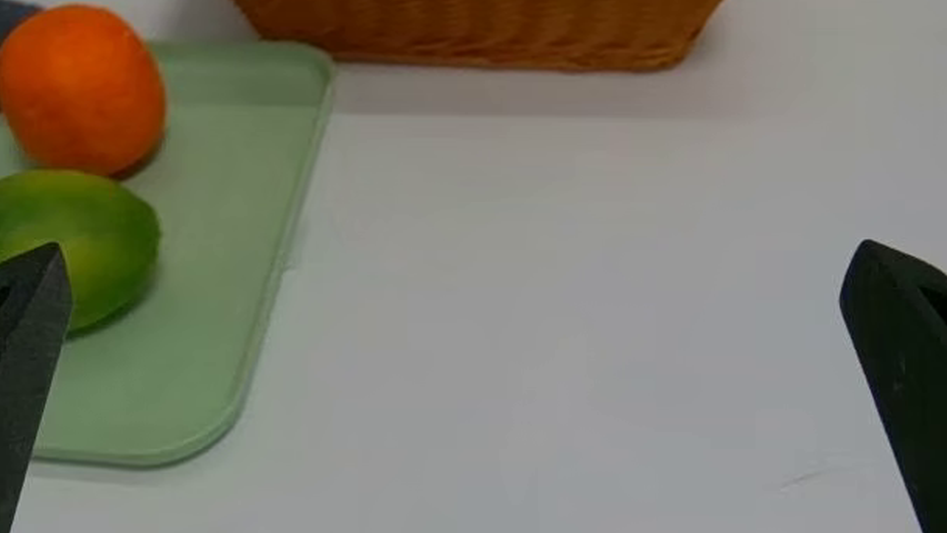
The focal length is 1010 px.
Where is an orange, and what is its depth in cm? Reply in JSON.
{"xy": [78, 81], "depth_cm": 42.4}
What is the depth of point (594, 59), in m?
0.504
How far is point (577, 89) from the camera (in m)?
0.501
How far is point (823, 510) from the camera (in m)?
0.332
